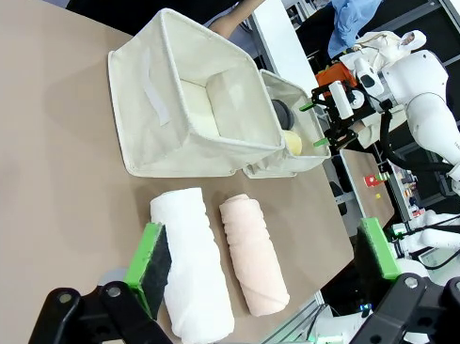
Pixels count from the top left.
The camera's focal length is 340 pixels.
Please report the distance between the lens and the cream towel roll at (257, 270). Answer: 0.538 meters from the camera.
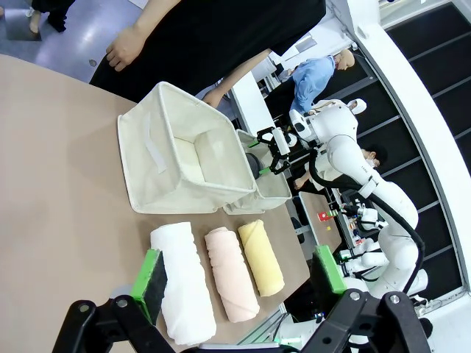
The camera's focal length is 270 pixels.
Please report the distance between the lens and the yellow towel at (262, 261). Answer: 0.695 meters from the camera.
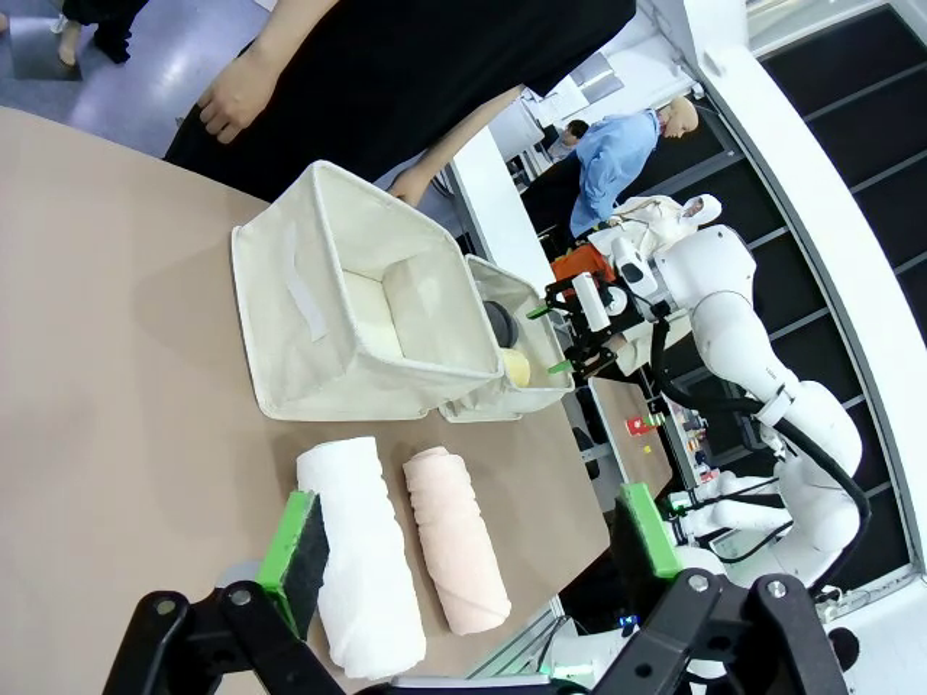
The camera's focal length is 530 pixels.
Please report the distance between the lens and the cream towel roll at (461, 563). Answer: 0.538 meters from the camera.
